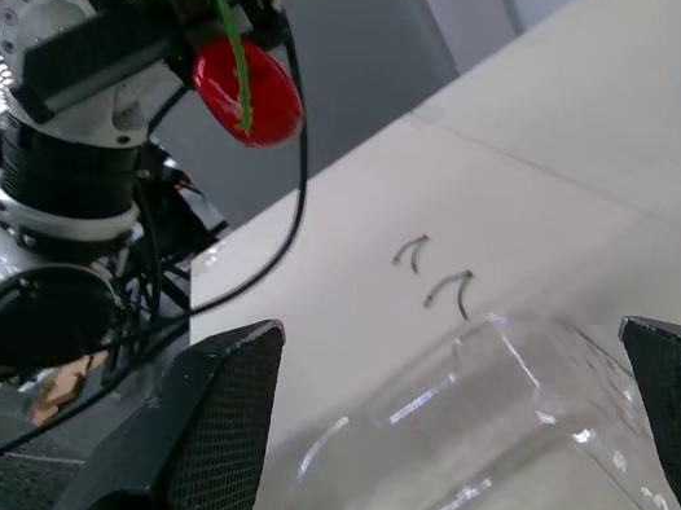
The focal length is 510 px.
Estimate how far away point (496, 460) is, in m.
0.272
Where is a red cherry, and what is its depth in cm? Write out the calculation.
Location: (273, 96)
Opposite edges: (215, 115), (281, 68)
Size in pixels = sqrt((281 - 215)**2 + (115 - 68)**2) = 81 px
Physical size ~ 2.3 cm
Depth = focal length * physical size / size in pixels = 510 * 2.3 / 81 = 14.5 cm
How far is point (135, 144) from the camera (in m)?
0.247
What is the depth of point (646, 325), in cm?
9.3
